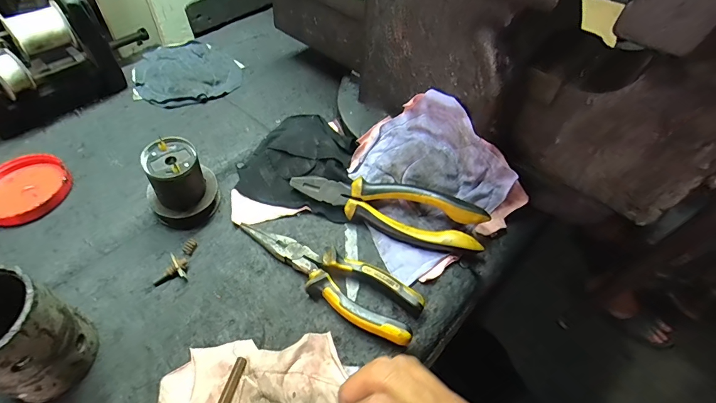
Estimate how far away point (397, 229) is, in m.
0.361
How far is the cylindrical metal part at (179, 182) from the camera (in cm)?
38.4
